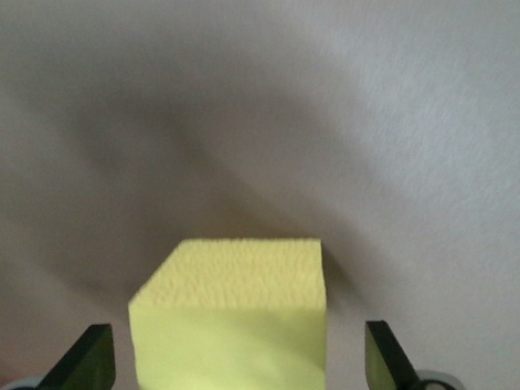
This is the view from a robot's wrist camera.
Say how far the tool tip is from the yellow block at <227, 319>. 4.7cm
